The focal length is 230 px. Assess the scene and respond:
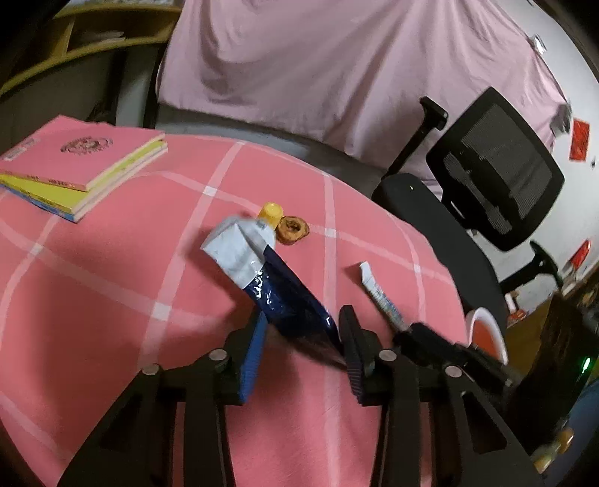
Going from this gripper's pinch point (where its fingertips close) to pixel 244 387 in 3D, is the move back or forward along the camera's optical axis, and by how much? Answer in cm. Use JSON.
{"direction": "back", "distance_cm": 6.1}

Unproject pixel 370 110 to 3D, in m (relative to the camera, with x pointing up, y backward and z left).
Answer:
(0.531, -0.710, -0.262)

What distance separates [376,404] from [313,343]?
0.07 meters

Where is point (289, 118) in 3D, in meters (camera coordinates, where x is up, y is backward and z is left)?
(0.532, -0.795, 0.045)

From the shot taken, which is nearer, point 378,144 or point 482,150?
point 482,150

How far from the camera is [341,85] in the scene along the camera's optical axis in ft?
2.19

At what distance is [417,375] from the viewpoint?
0.06 m

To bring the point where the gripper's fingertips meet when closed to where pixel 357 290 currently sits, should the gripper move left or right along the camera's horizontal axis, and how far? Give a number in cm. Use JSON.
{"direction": "right", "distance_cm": 4.6}

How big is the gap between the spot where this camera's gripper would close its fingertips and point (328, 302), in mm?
40

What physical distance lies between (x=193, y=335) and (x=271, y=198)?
136 mm

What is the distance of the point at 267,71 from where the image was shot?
0.65m

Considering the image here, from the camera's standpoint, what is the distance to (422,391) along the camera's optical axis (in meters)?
0.06

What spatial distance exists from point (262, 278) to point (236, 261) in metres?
0.02

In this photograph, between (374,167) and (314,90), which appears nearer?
(314,90)

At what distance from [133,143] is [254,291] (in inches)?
8.12

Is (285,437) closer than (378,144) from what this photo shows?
Yes

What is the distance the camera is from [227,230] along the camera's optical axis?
0.422ft

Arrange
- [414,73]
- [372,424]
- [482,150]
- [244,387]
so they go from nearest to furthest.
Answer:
[244,387] → [372,424] → [482,150] → [414,73]

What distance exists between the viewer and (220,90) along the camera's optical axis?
691 millimetres

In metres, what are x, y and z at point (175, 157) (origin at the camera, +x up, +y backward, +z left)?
(0.097, -0.195, 0.128)

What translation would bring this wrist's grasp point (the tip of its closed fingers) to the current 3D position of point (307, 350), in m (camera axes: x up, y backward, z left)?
(-0.026, -0.004, -0.005)

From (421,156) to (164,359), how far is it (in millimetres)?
1039

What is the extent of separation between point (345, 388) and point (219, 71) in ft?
3.19

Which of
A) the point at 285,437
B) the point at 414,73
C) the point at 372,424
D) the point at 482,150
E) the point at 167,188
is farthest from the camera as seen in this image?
the point at 414,73

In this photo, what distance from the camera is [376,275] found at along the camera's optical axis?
19.9cm

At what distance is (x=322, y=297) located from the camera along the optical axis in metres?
0.17

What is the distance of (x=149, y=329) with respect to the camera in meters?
0.10
